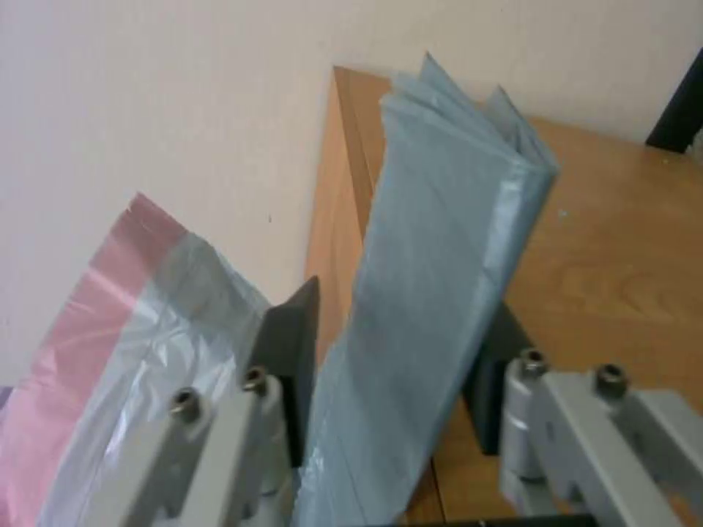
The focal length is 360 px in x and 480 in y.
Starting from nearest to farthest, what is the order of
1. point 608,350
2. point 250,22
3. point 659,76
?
point 608,350
point 250,22
point 659,76

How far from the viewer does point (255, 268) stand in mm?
457

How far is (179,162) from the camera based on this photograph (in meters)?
0.372

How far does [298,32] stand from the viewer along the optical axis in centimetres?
33.5

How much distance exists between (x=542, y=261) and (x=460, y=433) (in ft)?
0.438

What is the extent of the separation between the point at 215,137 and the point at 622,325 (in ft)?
1.193

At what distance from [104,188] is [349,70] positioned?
273 mm

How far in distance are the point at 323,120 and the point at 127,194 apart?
21.9cm

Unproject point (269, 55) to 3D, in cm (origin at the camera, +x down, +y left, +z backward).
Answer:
(-15.1, 8.2, -33.9)

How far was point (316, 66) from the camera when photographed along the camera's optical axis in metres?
0.353

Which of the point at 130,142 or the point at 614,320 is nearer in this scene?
the point at 614,320

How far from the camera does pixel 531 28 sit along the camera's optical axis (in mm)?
373

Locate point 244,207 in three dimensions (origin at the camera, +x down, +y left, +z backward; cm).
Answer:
(-5.1, 12.7, -41.2)

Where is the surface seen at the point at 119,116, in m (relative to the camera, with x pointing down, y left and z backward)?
(-0.108, 0.227, -0.340)

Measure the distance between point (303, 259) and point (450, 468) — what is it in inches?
13.93

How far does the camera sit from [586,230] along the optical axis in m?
0.271

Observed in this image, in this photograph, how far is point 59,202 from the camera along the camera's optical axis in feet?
1.207

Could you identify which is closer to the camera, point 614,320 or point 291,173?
point 614,320

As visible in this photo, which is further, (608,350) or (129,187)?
(129,187)

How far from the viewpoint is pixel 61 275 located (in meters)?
0.409

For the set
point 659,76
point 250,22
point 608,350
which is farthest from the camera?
point 659,76

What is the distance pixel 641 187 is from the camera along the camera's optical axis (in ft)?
1.159
